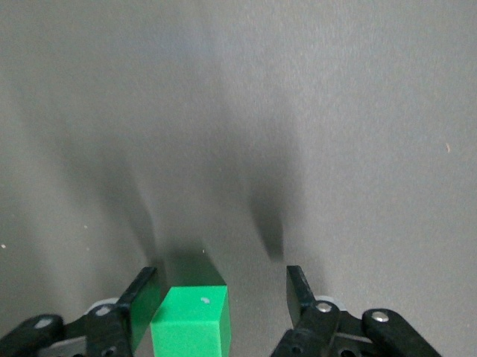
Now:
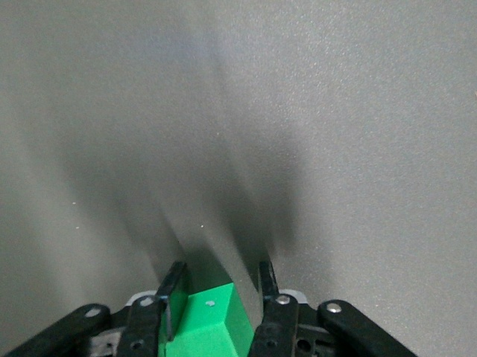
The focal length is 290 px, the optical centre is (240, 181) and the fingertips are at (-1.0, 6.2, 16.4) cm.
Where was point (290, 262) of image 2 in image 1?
[280, 260]
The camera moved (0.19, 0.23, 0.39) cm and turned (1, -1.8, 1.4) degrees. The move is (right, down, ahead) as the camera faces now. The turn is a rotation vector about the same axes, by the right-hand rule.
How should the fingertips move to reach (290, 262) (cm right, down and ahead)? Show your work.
Match in image 1: (280, 260)
Lens distortion: small
Without the rotation = (280, 260) rotated by (-1, 1.8, -1.4) degrees = (292, 265)
Parallax in y = 265 - 262 = 3 px, too small to triangulate
Estimated depth ~ 15.3 cm
Right of the camera = (x - centre x) * depth / focal length = (290 - 240) * 15.3 / 290 = 2.6 cm
Down from the camera = (y - centre y) * depth / focal length = (262 - 181) * 15.3 / 290 = 4.3 cm
From the fingertips = (right, down, depth) - fingertips = (2.6, 4.3, 15.3) - (-1.0, 6.2, 16.4) = (3.6, -1.9, -1.1) cm
If I closed now, would that point be between the fingertips? no
